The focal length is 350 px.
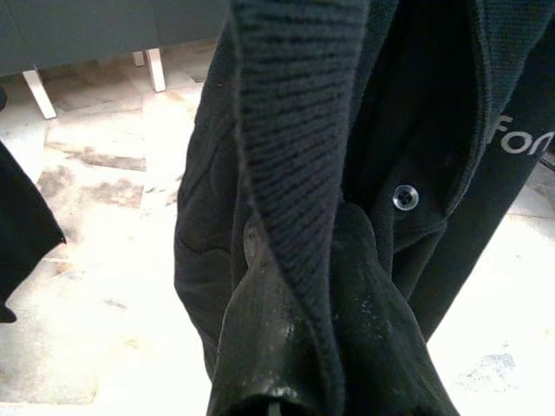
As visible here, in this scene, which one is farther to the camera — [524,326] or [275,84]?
[524,326]

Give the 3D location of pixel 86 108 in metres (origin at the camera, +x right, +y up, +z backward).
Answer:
(-0.686, 0.365, -1.233)

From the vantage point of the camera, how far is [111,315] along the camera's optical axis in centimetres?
75.7

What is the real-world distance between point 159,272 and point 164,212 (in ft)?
0.624

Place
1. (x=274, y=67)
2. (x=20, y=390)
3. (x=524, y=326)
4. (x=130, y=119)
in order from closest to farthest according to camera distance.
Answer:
1. (x=274, y=67)
2. (x=20, y=390)
3. (x=524, y=326)
4. (x=130, y=119)

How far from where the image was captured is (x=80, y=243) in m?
0.869

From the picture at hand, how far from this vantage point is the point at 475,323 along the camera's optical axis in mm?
825

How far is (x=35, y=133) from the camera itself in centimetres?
112.3

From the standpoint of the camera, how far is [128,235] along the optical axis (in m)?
0.897

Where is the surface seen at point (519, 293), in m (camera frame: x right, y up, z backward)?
(0.620, -0.212, -0.895)

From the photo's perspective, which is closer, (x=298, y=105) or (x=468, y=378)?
(x=298, y=105)

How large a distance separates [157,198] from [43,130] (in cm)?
50.8

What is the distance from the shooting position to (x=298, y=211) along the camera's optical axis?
0.077m

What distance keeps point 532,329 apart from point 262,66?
1027 millimetres

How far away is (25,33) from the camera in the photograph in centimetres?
93.1

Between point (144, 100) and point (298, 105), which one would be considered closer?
point (298, 105)

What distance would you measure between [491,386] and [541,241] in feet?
1.697

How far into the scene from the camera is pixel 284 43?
0.217ft

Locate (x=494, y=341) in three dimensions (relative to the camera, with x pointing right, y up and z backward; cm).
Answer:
(49.8, -30.1, -80.0)

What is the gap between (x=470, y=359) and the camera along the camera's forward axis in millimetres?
767

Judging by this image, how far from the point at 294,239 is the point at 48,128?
52.83 inches

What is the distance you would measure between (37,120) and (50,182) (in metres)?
0.325

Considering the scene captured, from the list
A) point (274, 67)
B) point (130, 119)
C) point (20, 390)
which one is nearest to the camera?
point (274, 67)
